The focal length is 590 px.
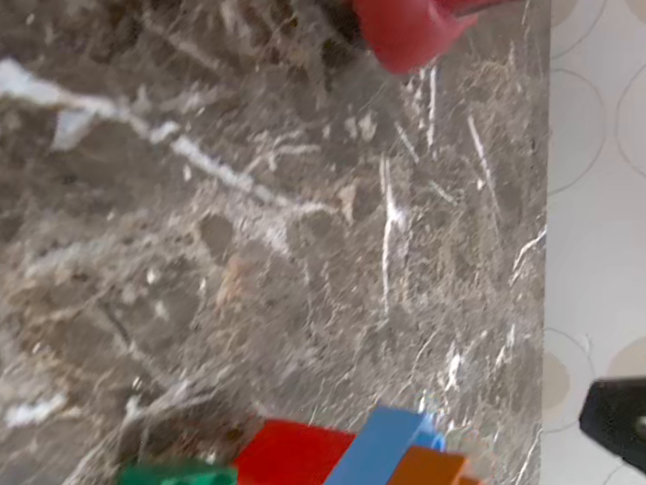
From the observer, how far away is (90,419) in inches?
5.98

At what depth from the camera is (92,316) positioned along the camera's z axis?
155mm

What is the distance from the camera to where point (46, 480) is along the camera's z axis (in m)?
0.14

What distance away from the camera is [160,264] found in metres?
0.18

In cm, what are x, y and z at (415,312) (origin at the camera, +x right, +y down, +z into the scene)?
(4.9, 3.8, 32.6)

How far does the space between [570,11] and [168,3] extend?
19.67 inches

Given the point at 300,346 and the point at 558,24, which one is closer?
the point at 300,346

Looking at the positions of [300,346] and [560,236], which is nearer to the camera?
[300,346]

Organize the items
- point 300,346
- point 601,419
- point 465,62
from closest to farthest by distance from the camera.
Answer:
point 601,419
point 300,346
point 465,62

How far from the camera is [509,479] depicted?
47.6 centimetres

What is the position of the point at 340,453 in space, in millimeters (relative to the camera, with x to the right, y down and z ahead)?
(6, 67, 193)

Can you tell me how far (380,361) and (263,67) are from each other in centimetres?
14.3

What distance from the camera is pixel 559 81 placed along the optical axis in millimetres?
599

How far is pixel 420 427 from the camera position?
19.4 centimetres

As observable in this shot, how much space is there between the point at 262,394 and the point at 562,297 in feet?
1.52

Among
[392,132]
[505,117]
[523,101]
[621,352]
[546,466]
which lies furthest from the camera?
[546,466]

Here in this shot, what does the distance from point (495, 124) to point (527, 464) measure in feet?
0.92

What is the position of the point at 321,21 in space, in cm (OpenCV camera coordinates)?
(-0.2, -8.0, 25.4)

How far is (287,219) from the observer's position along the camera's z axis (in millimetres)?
231

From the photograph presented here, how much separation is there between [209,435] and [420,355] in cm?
16.8

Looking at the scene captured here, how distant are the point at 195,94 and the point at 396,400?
0.611 feet

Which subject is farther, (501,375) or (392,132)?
(501,375)

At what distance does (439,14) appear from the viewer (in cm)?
24.5
